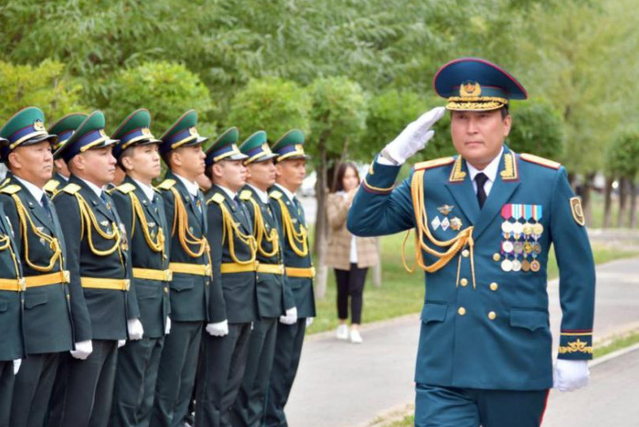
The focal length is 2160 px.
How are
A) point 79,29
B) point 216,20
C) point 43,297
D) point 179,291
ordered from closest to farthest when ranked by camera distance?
point 43,297
point 179,291
point 79,29
point 216,20

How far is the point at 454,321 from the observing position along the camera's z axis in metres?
9.13

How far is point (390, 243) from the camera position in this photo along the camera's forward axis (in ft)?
189

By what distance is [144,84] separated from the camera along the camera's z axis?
20.7 meters

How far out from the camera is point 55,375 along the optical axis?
11.9 meters

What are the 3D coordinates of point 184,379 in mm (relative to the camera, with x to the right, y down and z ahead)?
(-844, 1036, 13537)

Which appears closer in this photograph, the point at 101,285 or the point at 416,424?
the point at 416,424

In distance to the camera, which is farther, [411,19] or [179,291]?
[411,19]

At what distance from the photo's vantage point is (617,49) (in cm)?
7028

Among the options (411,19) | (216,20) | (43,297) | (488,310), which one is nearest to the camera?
(488,310)

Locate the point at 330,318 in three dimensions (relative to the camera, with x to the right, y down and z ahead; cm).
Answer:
(14, 135, 2782)

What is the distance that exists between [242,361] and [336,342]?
10.2 meters

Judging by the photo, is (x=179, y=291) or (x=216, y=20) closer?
(x=179, y=291)

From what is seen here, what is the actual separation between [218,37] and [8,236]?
15.7m

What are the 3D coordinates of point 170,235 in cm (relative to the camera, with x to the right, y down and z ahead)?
(-92, 13, 1335)

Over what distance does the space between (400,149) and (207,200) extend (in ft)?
17.3

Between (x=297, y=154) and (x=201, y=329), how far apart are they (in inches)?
99.6

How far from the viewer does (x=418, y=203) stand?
9435 millimetres

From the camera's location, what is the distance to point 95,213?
12130 mm

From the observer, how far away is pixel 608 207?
7630 centimetres

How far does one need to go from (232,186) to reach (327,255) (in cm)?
1033

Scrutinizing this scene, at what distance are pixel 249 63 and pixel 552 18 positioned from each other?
3886cm

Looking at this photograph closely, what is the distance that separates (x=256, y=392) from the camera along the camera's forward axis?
574 inches
